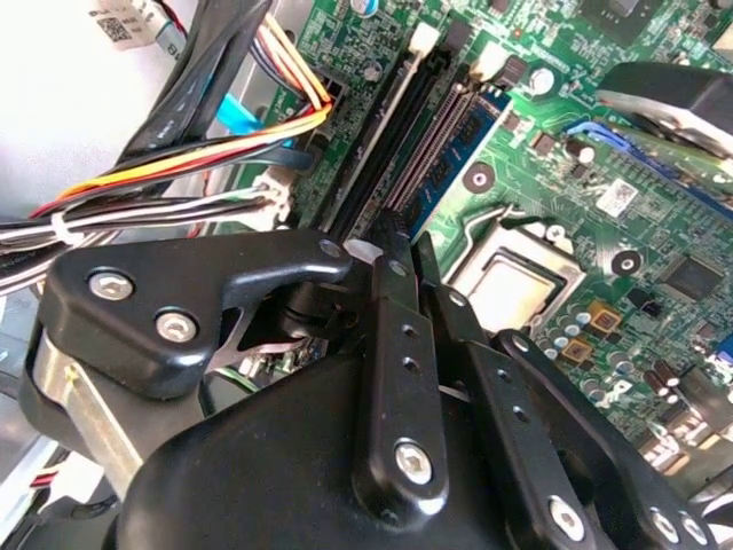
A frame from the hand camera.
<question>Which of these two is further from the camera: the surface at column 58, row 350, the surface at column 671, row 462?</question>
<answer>surface at column 671, row 462</answer>
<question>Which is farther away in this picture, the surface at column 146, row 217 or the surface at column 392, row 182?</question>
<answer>surface at column 392, row 182</answer>
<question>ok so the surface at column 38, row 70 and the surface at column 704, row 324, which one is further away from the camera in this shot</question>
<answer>surface at column 704, row 324</answer>
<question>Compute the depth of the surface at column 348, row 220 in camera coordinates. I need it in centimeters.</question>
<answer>17.3</answer>
